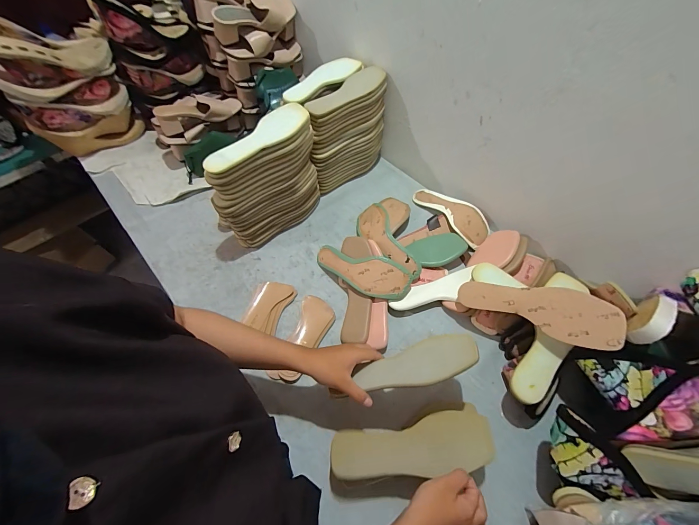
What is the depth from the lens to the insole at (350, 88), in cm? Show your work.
Edge pixels: (311, 114), (384, 71)
Physical size across the view: about 19.8 cm
Apparent size = sqrt((384 - 311)^2 + (114 - 71)^2) = 85 px
Focal length: about 300 px
Depth = focal length * physical size / apparent size = 300 * 19.8 / 85 = 69.9 cm
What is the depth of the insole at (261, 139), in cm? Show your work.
Edge pixels: (202, 166), (306, 110)
Physical size across the view: about 23.1 cm
Apparent size = sqrt((306 - 202)^2 + (166 - 110)^2) = 118 px
Depth = focal length * physical size / apparent size = 300 * 23.1 / 118 = 58.7 cm
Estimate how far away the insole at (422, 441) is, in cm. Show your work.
Edge pixels: (330, 460), (492, 437)
Physical size across the view: about 24.5 cm
Apparent size = sqrt((492 - 330)^2 + (460 - 437)^2) = 164 px
Depth = focal length * physical size / apparent size = 300 * 24.5 / 164 = 44.8 cm
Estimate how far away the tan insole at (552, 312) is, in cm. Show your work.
Edge pixels: (459, 287), (627, 333)
Physical size across the view: about 30.3 cm
Apparent size = sqrt((627 - 459)^2 + (333 - 287)^2) = 174 px
Depth = focal length * physical size / apparent size = 300 * 30.3 / 174 = 52.2 cm
